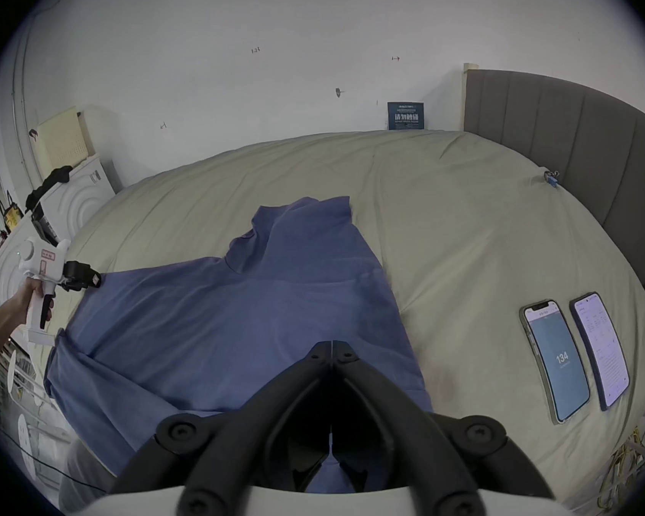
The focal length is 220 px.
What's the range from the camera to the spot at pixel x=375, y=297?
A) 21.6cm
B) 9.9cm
A) 21.6cm
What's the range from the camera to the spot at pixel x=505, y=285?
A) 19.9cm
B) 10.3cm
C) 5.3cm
A) 19.9cm
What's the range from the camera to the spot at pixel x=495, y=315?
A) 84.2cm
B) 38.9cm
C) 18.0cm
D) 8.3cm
C) 18.0cm
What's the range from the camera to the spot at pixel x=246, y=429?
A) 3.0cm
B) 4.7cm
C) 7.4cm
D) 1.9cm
B) 4.7cm
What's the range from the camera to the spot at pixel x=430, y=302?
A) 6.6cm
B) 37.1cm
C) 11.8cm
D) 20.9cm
D) 20.9cm
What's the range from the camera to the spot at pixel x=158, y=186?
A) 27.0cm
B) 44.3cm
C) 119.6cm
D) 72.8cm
D) 72.8cm
